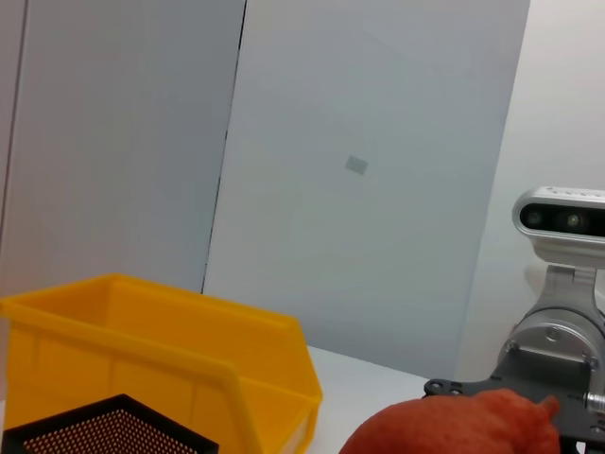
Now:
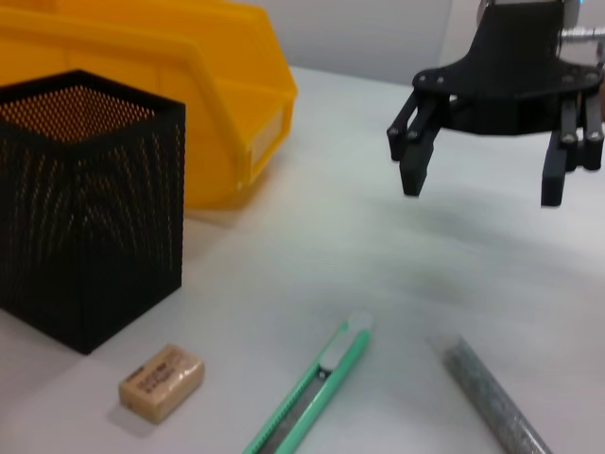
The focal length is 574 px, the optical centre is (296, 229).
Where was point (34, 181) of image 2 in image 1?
out of view
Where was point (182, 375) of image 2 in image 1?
out of view
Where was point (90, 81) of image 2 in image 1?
[131, 407]
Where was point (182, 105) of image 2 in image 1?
[216, 445]
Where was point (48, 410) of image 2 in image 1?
out of view
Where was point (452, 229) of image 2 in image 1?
out of view
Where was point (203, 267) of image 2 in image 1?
out of view
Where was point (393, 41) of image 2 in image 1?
[414, 328]
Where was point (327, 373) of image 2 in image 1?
out of view
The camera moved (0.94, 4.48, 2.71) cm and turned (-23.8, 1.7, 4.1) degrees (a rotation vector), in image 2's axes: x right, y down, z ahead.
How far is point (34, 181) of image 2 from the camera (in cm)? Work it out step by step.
Same point in image 1: out of view, so can't triangulate
Depth by eye: about 23.9 cm
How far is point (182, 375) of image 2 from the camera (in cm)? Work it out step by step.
Same point in image 1: out of view, so can't triangulate
Depth by eye: about 25.7 cm
